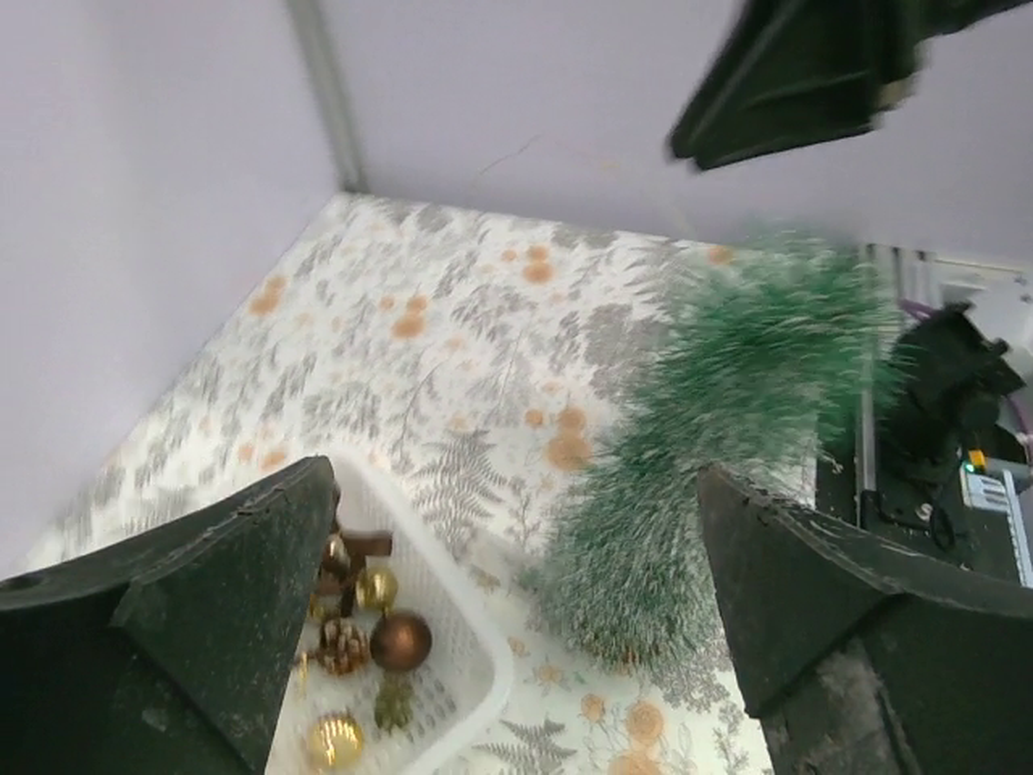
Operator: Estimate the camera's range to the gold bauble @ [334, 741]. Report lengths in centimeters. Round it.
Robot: Approximately 44cm.
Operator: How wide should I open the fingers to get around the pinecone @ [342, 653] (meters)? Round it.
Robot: Approximately 0.04m.
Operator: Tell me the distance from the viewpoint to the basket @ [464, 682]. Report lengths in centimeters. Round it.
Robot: Approximately 49cm.
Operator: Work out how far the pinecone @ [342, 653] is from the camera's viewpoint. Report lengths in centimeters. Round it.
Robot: Approximately 47cm.
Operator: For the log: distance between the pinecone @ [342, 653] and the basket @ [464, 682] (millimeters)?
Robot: Approximately 96mm.
